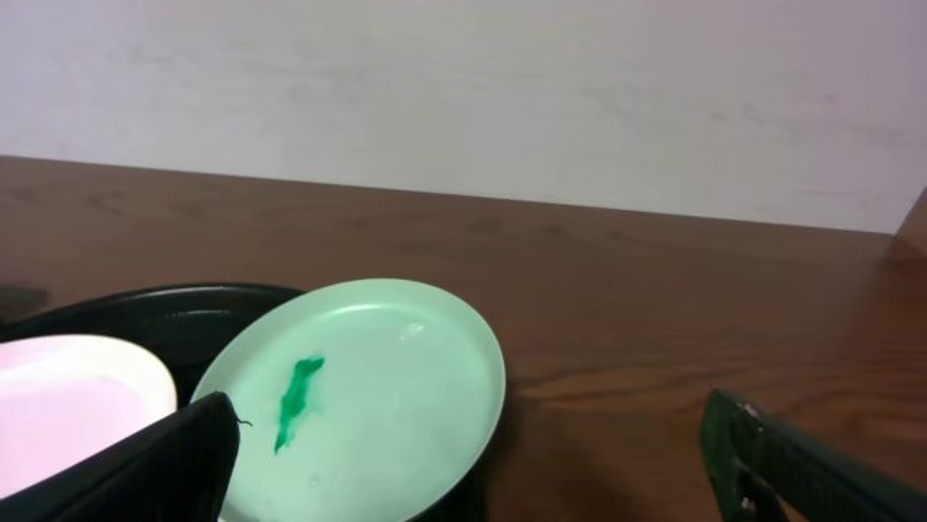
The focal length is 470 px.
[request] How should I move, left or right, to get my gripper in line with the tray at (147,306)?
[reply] left
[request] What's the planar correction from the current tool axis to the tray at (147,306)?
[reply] 22.9 cm left and 10.1 cm down
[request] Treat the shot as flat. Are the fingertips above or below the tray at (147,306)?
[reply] below
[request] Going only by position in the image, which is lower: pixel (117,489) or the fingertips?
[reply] pixel (117,489)
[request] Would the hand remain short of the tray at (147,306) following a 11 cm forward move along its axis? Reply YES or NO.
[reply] YES
